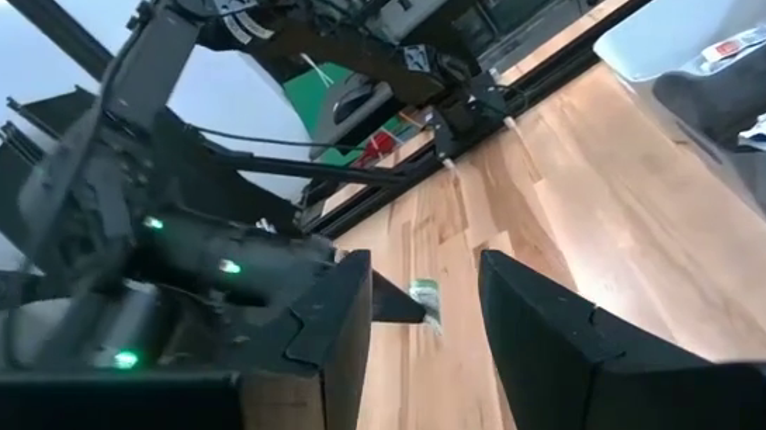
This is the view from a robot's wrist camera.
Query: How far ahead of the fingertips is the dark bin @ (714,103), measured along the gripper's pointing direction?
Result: 0.268 metres
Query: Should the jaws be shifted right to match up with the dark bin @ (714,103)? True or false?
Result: True
